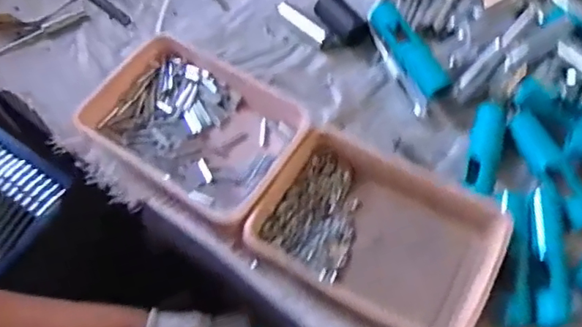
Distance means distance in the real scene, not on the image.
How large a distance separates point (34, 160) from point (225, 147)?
361 mm

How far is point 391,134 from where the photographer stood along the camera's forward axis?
0.551 m

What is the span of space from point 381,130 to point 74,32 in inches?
14.23

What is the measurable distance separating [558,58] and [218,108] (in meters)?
0.357

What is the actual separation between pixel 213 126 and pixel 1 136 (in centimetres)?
39.9

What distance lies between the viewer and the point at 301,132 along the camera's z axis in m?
0.505

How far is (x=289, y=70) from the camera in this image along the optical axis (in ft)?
1.935

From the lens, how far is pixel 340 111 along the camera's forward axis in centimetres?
56.5

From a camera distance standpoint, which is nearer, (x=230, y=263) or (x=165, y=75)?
(x=230, y=263)

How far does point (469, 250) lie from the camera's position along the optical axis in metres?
0.468

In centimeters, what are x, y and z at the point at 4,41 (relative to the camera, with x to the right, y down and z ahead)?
(-31.7, -13.5, 60.1)

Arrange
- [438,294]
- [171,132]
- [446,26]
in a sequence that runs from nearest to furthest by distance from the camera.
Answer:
[438,294] → [171,132] → [446,26]

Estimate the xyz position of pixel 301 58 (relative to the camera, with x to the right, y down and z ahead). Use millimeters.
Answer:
(11, -117, 602)

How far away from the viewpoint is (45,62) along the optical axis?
601mm

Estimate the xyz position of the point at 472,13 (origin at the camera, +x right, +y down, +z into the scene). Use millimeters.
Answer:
(200, -165, 601)

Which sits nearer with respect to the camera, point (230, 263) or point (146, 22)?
point (230, 263)

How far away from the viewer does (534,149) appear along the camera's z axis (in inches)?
20.69

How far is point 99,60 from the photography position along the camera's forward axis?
0.593 metres

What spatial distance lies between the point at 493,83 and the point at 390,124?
12.0 cm

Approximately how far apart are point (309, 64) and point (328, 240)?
210 millimetres

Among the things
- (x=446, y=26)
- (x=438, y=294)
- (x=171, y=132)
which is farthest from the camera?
(x=446, y=26)

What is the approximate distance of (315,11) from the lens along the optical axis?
61.0 cm
